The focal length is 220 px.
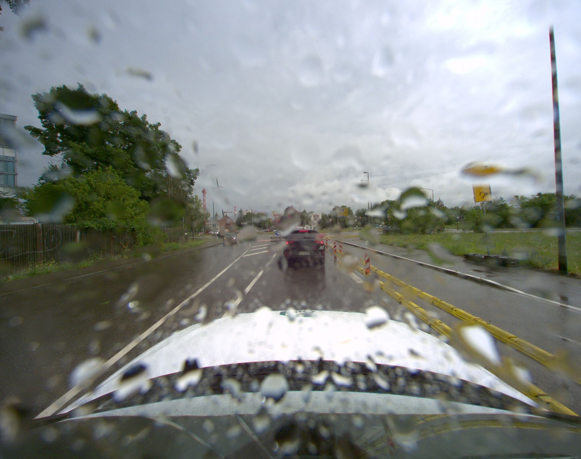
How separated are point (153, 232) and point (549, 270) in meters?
20.6

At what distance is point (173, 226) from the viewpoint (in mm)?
22001

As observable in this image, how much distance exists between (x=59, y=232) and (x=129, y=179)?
11.2 metres

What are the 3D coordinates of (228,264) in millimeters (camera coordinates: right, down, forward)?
(-3004, 1621, 9868)

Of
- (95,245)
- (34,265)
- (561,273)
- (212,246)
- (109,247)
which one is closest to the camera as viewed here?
(561,273)

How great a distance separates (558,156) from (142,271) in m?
20.4

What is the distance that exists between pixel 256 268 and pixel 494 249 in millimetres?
10948

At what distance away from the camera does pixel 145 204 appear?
18843mm

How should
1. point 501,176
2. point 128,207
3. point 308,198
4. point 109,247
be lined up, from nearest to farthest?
point 501,176 → point 109,247 → point 128,207 → point 308,198

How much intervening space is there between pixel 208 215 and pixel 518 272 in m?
44.1

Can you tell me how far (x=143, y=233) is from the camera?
16.2m

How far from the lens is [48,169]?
57.8 ft

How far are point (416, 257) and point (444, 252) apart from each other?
86.5 inches

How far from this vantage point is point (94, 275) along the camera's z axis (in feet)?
28.9

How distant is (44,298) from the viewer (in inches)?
358

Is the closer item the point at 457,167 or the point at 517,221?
the point at 457,167

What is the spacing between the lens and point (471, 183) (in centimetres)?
816

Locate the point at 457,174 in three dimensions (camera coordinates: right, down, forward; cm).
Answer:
(611, -197, 814)

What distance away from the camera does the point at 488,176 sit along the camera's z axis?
783 centimetres

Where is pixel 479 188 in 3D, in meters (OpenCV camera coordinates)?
(6.64, -1.39, 7.81)

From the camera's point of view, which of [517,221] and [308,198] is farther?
[517,221]

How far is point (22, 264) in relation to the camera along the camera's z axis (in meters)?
8.43
